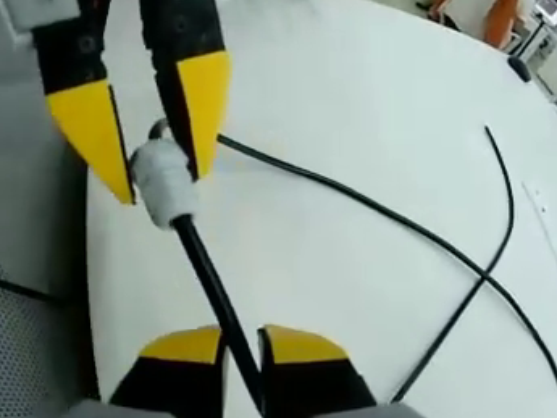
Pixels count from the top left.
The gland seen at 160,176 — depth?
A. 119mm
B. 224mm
A.
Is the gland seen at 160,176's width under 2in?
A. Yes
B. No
A.
